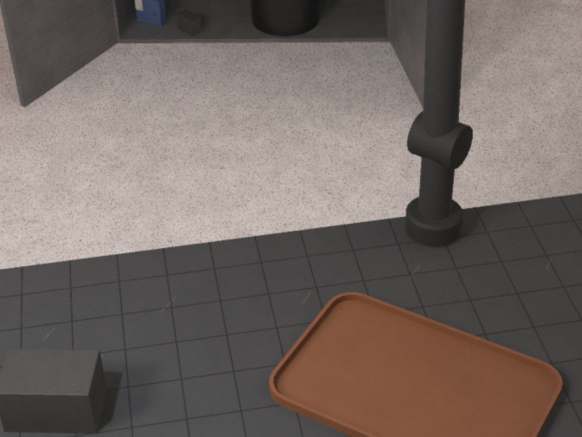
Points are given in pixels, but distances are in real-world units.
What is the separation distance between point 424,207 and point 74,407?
0.51 m

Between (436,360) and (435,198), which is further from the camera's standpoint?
(435,198)

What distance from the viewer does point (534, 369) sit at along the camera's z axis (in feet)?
4.12

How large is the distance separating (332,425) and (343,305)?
0.617 feet

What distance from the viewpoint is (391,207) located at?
253.8cm

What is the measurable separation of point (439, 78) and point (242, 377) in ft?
1.34

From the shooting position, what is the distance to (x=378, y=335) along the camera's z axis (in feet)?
4.28

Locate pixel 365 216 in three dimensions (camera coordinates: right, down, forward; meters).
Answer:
(0.167, -0.005, 2.516)

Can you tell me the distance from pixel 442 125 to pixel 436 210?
0.430 ft

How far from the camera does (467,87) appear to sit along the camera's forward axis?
2924mm

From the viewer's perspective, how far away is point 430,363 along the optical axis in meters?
1.27

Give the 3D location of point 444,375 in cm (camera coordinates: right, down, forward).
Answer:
(17.3, 17.7, 125.3)

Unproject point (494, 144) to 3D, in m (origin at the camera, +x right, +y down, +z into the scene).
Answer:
(0.499, -0.181, 2.721)

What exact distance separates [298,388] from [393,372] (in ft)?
0.36

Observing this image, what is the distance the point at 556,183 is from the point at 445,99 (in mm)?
1370

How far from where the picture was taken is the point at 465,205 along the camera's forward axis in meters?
2.54

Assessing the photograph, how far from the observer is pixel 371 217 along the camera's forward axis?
2.51 m

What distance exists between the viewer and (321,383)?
1.25 m

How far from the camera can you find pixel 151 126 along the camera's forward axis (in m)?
2.81
